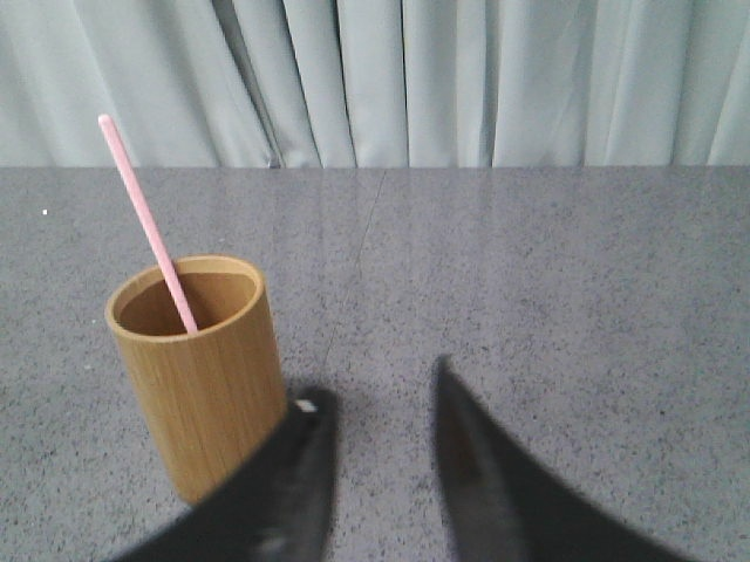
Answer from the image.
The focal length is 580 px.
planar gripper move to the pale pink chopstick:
left by 148 mm / up by 32 mm
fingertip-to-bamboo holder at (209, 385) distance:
199 mm
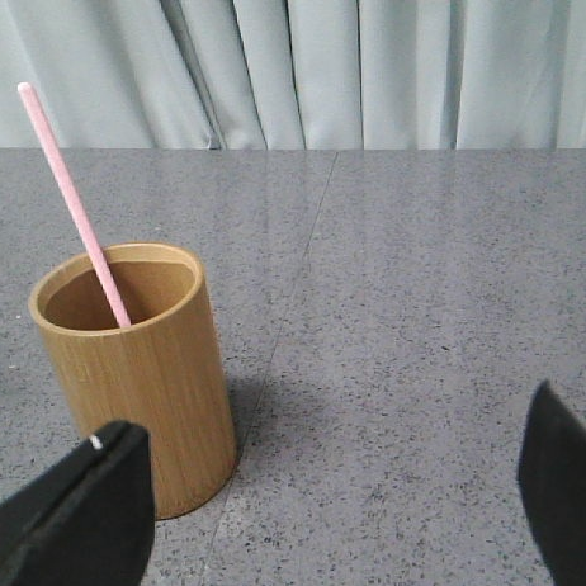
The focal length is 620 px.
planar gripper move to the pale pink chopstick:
left by 147 mm / up by 55 mm
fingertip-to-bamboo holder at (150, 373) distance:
191 mm
